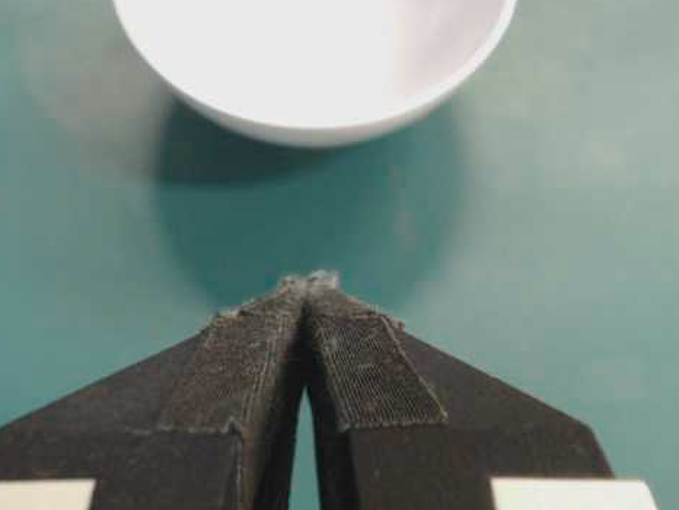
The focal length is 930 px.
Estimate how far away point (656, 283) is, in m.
0.31
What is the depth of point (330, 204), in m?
0.32
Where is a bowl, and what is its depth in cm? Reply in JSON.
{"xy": [297, 37], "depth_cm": 35.6}
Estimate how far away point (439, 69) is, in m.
0.32
